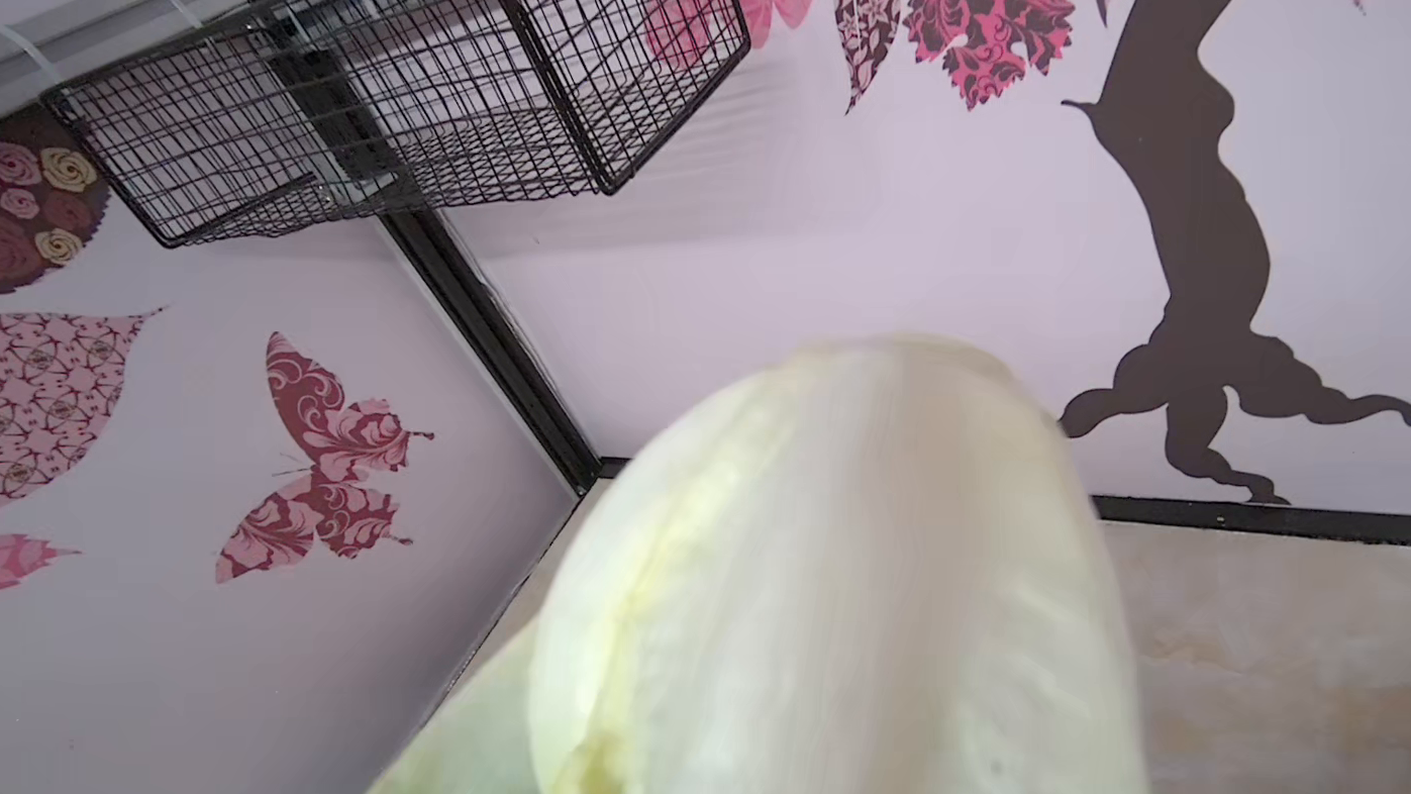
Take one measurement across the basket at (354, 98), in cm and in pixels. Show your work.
Real size ≈ 40.0 cm
Opposite edges: (57, 117), (745, 29)
Apparent size = √((745 - 57)² + (117 - 29)²) = 694 px
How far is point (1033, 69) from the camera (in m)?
0.363
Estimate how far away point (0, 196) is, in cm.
39.0
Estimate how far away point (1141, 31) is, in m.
0.336
